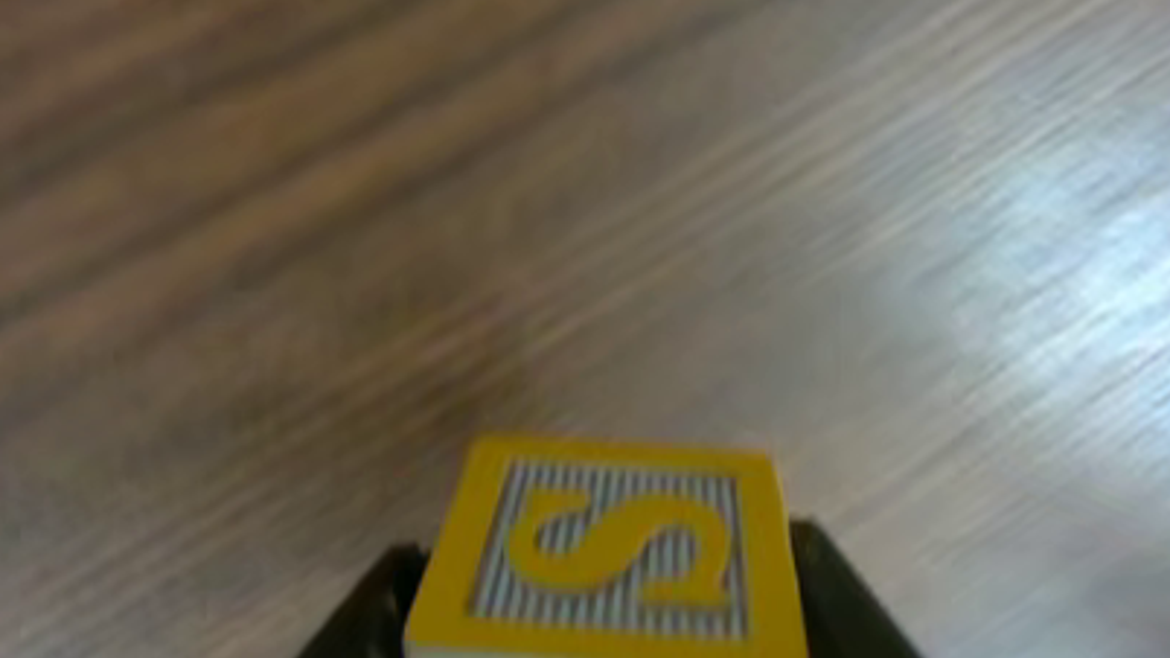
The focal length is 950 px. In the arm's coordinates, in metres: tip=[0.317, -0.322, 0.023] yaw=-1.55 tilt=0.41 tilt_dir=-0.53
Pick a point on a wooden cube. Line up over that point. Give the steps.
Wooden cube: pixel (601, 633)
Going straight down, the gripper lands at: (570, 593)
Offset right in the image ≈ -0.003 m
Offset up in the image ≈ 0.008 m (measured parallel to the ground, though from here the point appears below the landing spot)
Image right, in the arm's axes = (cos(yaw), sin(yaw)) = (cos(-1.55), sin(-1.55)) = (0.021, -1.000)
Image up, in the arm's axes = (-sin(yaw), cos(yaw)) = (1.000, 0.021)
Move = offset right * image right + offset up * image up = -0.003 * (0.021, -1.000) + 0.008 * (1.000, 0.021) = (0.008, 0.003) m
New position = tip + move = (0.317, -0.322) + (0.008, 0.003) = (0.325, -0.319) m
Distance to move = sqrt(0.008^2 + 0.003^2) = 0.009 m
Lined up already (within 0.02 m)? 0.009 < 0.02, so yes
